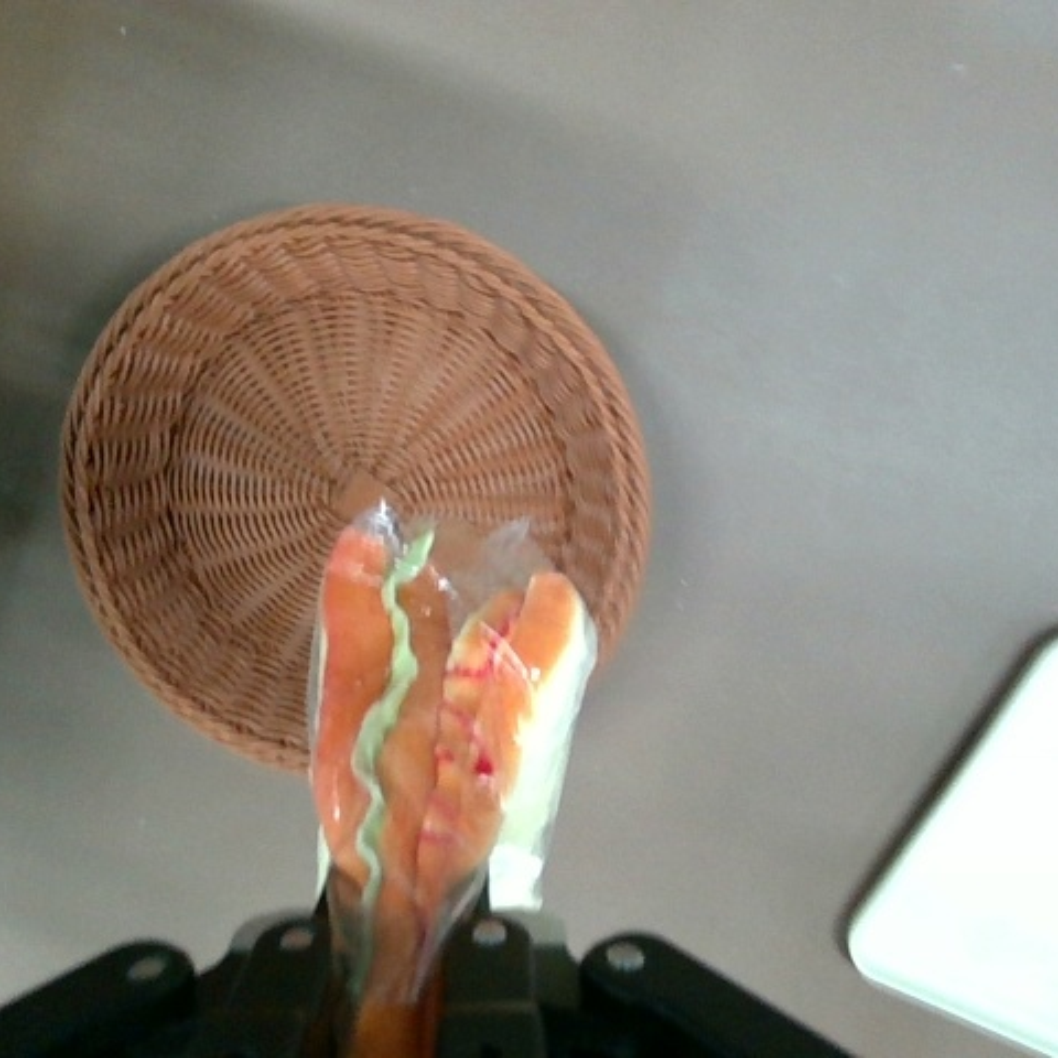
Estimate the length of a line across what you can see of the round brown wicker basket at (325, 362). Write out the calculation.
True size ≈ 28.7 cm
Edge pixels: (75, 568), (613, 369)
Apparent size = √((613 - 75)² + (568 - 369)²) = 574 px
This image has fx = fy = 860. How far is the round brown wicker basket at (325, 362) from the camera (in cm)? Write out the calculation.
Depth = focal length × true size / apparent size = 860 × 28.7 / 574 = 43.0 cm
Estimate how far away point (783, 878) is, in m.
0.539
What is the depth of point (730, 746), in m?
0.515
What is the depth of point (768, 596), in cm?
49.1
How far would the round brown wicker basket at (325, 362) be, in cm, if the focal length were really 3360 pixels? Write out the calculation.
Depth = focal length × true size / apparent size = 3360 × 28.7 / 574 = 168.0 cm
